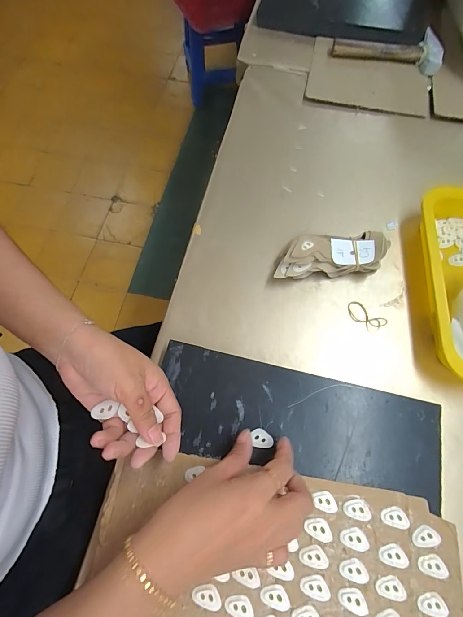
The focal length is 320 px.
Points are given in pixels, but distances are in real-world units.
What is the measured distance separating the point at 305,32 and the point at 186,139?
1.106 meters

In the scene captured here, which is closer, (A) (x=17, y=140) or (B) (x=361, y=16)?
(B) (x=361, y=16)

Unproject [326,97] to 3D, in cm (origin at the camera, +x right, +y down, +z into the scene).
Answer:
(16.1, -35.7, 53.5)

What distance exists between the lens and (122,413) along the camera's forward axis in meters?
0.289

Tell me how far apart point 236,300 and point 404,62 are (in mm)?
530

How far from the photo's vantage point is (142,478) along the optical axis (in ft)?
1.023

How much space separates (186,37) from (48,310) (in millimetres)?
1774

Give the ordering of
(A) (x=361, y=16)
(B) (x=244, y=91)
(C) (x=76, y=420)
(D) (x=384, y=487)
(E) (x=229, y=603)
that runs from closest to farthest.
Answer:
1. (E) (x=229, y=603)
2. (D) (x=384, y=487)
3. (C) (x=76, y=420)
4. (B) (x=244, y=91)
5. (A) (x=361, y=16)

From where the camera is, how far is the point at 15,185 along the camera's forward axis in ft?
4.495

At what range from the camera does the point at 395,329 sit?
0.392 meters

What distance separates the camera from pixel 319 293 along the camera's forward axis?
0.408m

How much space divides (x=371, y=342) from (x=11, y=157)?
174.5cm

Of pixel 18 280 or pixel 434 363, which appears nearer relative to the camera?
pixel 18 280

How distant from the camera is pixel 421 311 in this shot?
0.405m

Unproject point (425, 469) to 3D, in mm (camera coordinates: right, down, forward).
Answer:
(192, 159, 314)

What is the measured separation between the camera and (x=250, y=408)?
33.8cm

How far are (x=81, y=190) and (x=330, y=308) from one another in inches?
50.46

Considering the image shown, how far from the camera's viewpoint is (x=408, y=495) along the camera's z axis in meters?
0.304

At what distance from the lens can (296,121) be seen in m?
0.519

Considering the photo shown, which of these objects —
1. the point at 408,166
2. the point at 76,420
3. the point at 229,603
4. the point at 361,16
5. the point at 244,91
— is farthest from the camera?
the point at 361,16

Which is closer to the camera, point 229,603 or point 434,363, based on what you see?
point 229,603

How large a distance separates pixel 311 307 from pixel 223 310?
112 millimetres

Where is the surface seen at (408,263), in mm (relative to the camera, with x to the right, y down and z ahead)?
(242, -61, 435)
